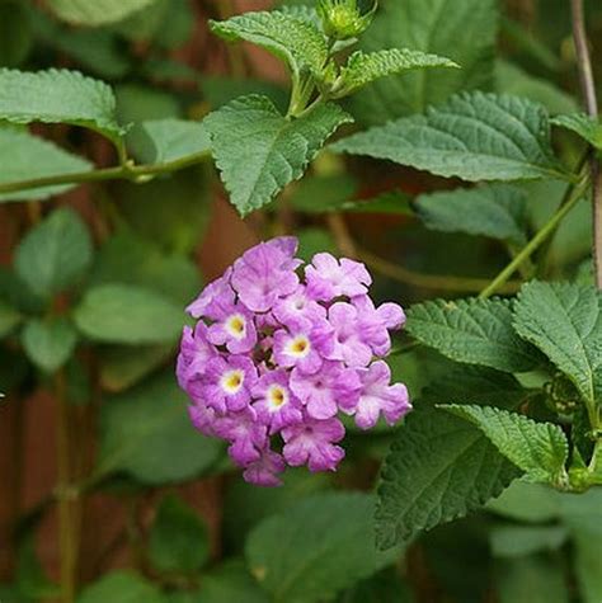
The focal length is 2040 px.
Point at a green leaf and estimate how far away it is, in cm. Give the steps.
Location: (469, 141)
Edges: (337, 144), (550, 144)
Span in pixels = 550 - 337 = 213 px
Physical span: about 2.8 cm
Depth = focal length * physical span / span in pixels = 2040 * 2.8 / 213 = 26.8 cm
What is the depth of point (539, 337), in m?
0.23
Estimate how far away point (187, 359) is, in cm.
23.7
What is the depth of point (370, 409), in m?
0.23
